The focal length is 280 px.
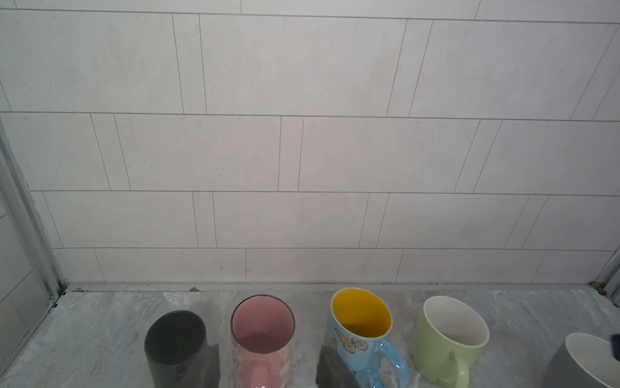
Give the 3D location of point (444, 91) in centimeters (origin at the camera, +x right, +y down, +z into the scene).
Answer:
(21.0, -15.3, 49.6)

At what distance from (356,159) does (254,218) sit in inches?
8.55

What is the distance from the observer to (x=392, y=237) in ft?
2.020

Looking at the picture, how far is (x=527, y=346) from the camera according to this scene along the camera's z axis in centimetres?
55.3

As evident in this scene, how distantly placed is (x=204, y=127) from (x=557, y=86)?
573 mm

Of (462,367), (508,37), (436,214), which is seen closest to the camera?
(462,367)

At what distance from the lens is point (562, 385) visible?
0.429 metres

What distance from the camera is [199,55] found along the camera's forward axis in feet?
1.327

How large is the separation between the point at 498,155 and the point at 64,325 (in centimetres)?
82.7

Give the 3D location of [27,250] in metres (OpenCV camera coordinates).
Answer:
(-0.535, 0.099, 0.456)

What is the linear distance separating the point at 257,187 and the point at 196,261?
0.680 ft

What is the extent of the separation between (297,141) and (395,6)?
22.6 centimetres

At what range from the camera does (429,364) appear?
0.450m

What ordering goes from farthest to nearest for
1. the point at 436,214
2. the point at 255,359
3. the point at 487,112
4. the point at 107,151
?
1. the point at 436,214
2. the point at 487,112
3. the point at 107,151
4. the point at 255,359

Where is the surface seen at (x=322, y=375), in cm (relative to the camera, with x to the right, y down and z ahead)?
(0.3, 5.0, 8.5)

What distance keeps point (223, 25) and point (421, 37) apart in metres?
0.292

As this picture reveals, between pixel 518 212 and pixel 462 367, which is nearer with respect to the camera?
pixel 462 367

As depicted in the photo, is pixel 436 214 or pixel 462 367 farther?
pixel 436 214

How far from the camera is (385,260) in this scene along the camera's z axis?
640 millimetres

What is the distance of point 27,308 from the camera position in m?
0.460

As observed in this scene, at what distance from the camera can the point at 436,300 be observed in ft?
1.553

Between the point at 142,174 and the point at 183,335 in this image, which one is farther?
the point at 142,174

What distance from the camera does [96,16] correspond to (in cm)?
35.9
